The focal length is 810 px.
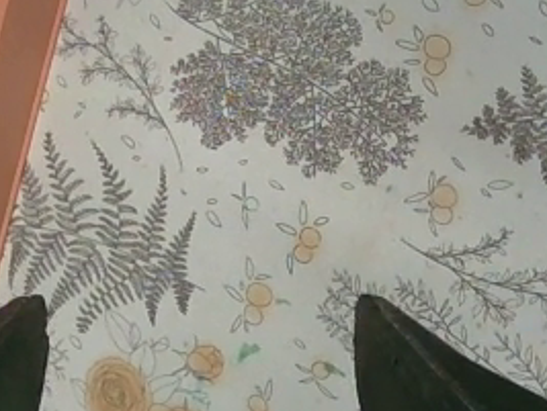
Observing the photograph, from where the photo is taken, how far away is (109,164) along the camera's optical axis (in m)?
0.397

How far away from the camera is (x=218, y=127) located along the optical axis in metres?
0.371

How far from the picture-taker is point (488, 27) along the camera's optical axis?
0.321 m

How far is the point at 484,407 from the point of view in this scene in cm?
9.4

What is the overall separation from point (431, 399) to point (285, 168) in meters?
0.263

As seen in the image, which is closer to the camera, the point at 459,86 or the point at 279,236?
the point at 459,86

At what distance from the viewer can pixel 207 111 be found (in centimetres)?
37.3

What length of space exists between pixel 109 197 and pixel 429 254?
0.526ft

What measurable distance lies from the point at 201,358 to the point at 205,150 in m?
0.099

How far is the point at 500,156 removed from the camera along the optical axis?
1.056 ft

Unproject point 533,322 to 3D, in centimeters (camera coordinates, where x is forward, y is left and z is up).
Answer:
(32.0, -10.0, -4.5)

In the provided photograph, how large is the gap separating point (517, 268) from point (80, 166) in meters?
0.214

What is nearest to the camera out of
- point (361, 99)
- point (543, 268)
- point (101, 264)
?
point (543, 268)

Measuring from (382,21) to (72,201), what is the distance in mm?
179

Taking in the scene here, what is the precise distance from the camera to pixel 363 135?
344 mm

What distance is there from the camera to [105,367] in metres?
0.406

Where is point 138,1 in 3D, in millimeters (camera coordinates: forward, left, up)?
(385, 66, 99)

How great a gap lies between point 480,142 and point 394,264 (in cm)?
6.1

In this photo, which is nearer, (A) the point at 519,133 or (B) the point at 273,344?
(A) the point at 519,133

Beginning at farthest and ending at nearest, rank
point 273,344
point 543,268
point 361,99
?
1. point 273,344
2. point 361,99
3. point 543,268

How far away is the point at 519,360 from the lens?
0.323 metres

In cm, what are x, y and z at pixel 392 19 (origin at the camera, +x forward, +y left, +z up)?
(33.6, -4.8, 7.7)

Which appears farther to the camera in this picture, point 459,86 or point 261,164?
point 261,164
